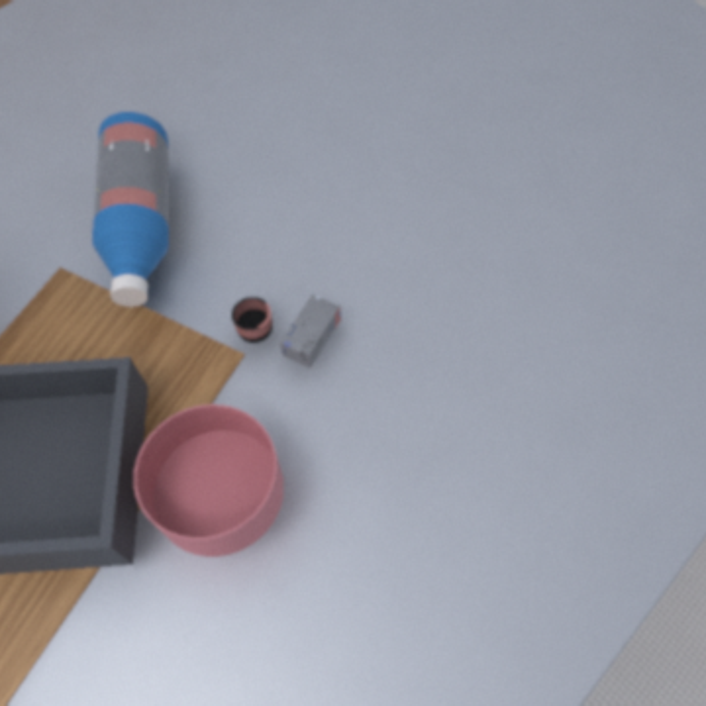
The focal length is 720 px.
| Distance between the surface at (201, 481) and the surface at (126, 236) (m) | 0.224 |
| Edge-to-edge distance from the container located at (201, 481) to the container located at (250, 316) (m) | 0.085 |
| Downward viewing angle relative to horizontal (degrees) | 61 |
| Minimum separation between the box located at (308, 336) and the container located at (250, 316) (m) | 0.020 |
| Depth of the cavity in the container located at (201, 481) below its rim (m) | 0.047 |
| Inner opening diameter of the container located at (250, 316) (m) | 0.030 |
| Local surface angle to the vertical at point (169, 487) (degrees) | 90 |
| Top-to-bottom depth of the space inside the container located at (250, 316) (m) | 0.019 |
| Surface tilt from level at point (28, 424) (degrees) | 0 |
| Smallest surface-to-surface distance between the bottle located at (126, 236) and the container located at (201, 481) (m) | 0.129 |
